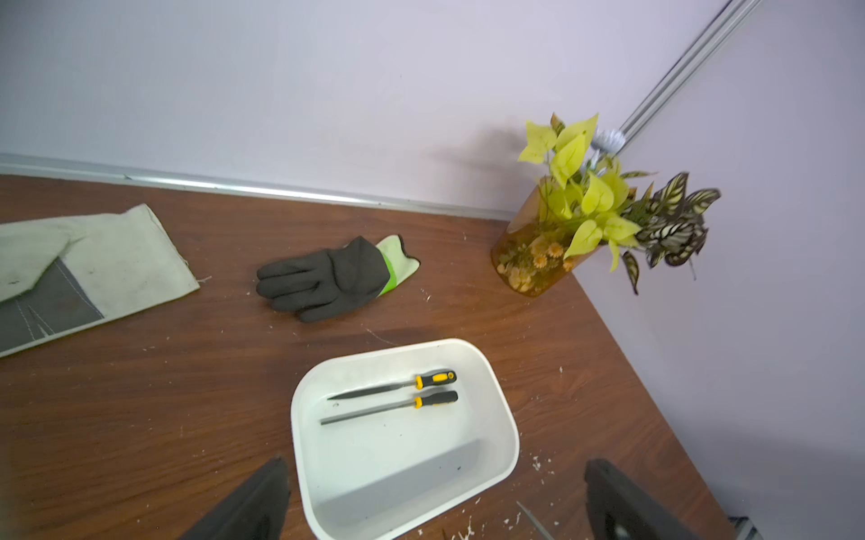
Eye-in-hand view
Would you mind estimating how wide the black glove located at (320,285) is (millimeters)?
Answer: 95
